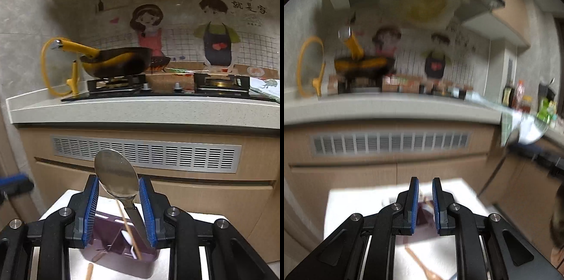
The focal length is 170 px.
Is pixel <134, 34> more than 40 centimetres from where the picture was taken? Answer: yep
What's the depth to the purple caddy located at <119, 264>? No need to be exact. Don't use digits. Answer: twenty-eight centimetres
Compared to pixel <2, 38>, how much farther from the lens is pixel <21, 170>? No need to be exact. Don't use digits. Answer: nineteen centimetres
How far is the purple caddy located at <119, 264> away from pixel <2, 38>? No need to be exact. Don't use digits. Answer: eighty-five centimetres
